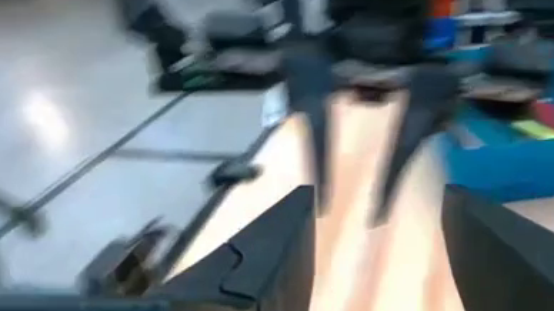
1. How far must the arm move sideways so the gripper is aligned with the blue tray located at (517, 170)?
Estimate: 15.2cm right.
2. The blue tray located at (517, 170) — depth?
Around 40.4cm.
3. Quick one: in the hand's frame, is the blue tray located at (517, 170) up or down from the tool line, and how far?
The gripper should go 12.7cm down.
